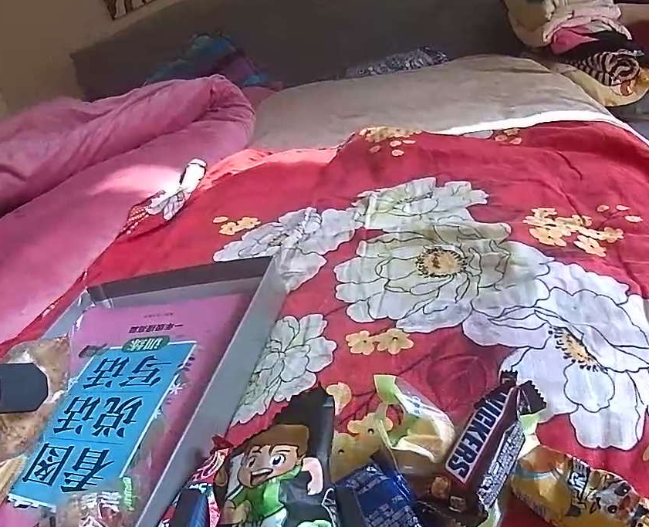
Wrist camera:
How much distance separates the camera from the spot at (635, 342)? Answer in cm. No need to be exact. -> 24 centimetres.
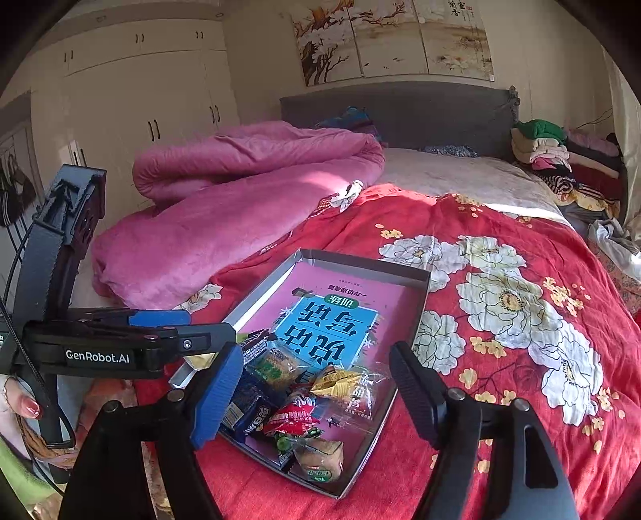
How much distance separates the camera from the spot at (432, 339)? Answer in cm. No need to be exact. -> 27 centimetres.
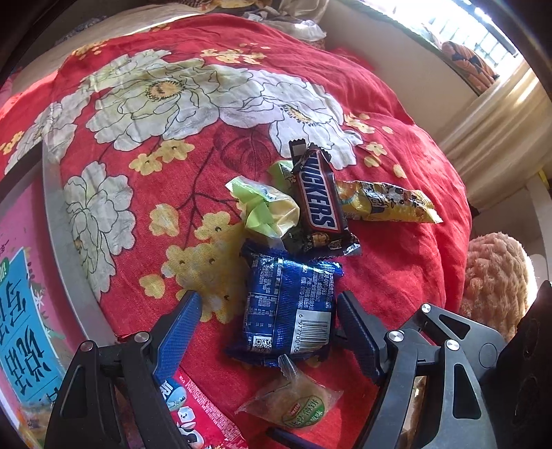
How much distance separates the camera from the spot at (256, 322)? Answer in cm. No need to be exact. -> 10 centimetres.
